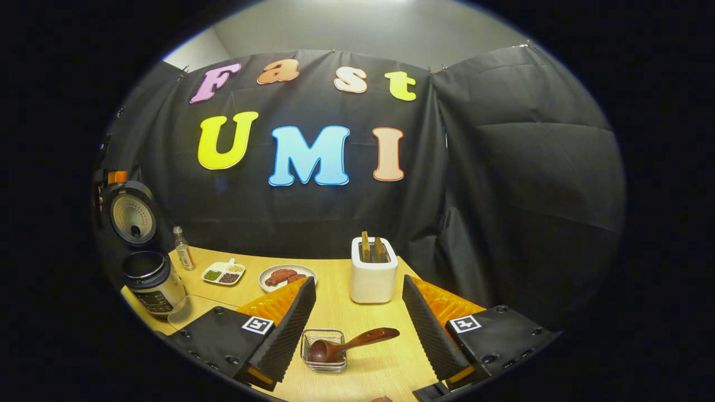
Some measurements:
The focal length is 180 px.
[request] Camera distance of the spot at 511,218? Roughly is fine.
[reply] 20 inches
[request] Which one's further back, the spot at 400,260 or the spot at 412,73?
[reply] the spot at 412,73
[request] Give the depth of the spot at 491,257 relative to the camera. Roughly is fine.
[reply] 23 inches
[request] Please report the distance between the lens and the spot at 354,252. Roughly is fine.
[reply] 18 inches
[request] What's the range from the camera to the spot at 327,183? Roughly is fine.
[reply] 31 inches
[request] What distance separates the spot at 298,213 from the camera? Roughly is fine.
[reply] 30 inches
